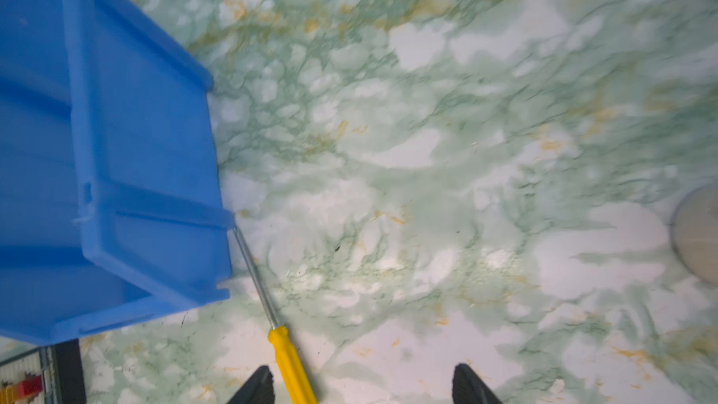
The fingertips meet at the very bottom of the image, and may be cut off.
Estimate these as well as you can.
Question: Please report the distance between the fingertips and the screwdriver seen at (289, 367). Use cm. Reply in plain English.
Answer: 13.2 cm.

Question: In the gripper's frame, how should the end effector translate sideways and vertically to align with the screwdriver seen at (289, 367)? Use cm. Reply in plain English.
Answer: The sideways and vertical offset from the gripper's axis to the screwdriver seen at (289, 367) is 4.4 cm left and 9.5 cm down.

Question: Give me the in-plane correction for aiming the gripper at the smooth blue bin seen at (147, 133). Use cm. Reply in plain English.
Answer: 14.1 cm left and 6.3 cm up should do it.

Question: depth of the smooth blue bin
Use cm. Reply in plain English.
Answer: Maybe 18.7 cm.

